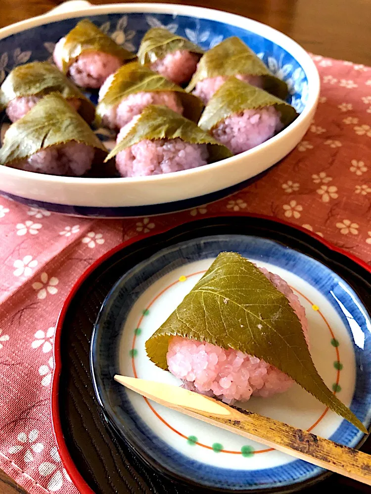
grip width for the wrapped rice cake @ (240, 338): 4.7 cm
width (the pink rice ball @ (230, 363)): 4.6 cm
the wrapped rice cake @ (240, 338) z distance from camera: 22.0 cm
